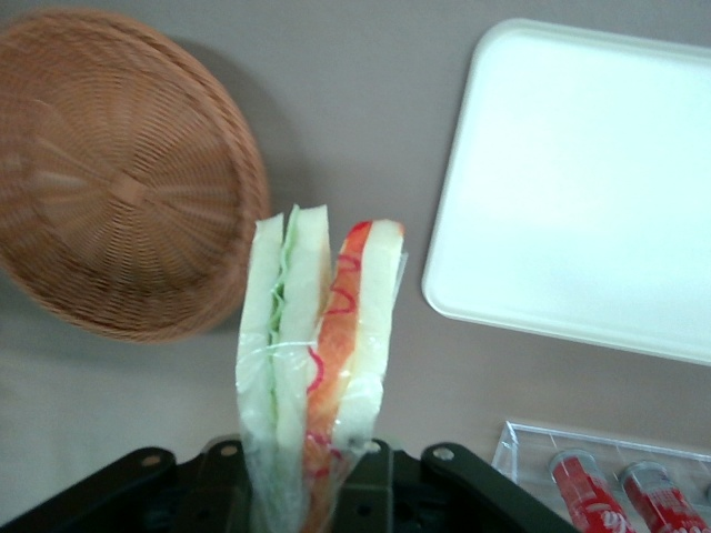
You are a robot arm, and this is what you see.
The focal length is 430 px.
**Question:** Is pixel (384,430) more distant from the camera than 30 cm?
**Answer:** Yes

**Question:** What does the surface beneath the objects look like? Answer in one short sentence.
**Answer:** It is a plain, smooth grey surface.

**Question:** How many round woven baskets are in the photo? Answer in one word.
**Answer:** One

**Question:** Kindly provide the distance between the sandwich near (318,355) and pixel (54,144). Use centimetres. Tell me briefly.
**Answer:** Approximately 43.4 cm.

**Question:** Can you tell me whether pixel (557,364) or pixel (179,468) is closer to the camera? Tell me briefly.
**Answer:** Pixel (179,468).

**Question:** distance from camera to pixel (171,478), in centimetres? Tell me briefly.
**Answer:** 10.5 cm from the camera.

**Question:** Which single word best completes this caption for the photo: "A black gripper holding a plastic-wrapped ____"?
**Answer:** Sandwich

